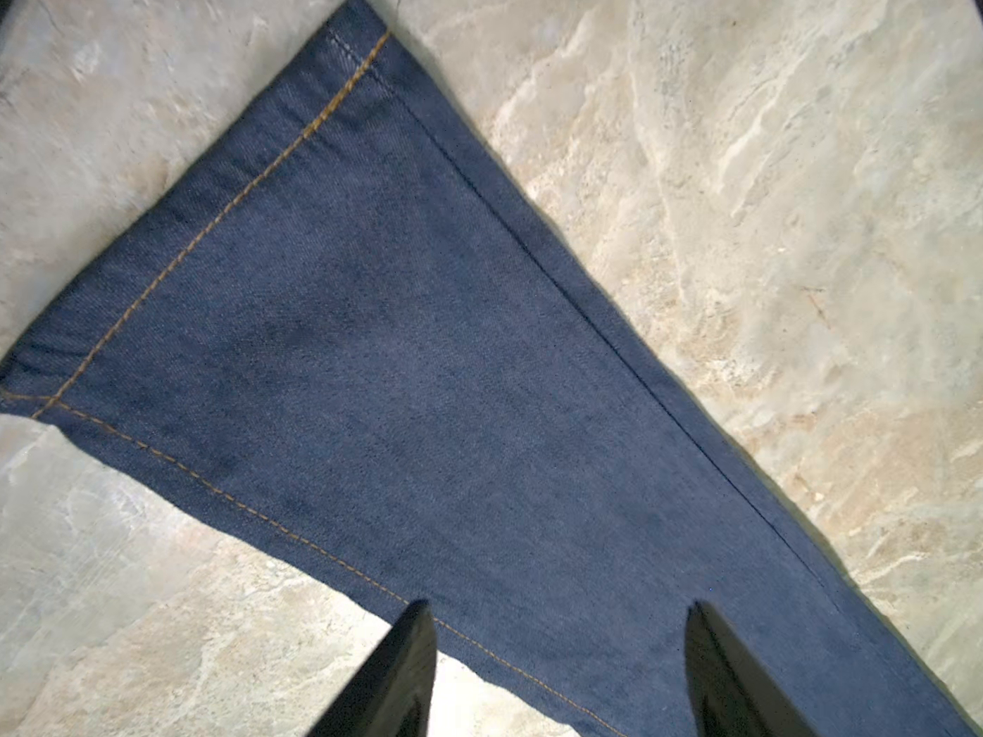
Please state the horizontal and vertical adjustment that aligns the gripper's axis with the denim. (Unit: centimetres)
left 8 centimeters / up 1 centimeter
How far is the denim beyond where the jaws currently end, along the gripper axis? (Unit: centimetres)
9 centimeters
